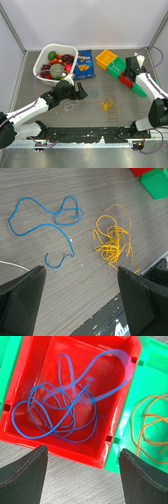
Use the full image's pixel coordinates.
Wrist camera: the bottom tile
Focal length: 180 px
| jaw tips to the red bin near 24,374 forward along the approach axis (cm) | 8.7 |
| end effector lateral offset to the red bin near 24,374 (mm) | left: 63 |
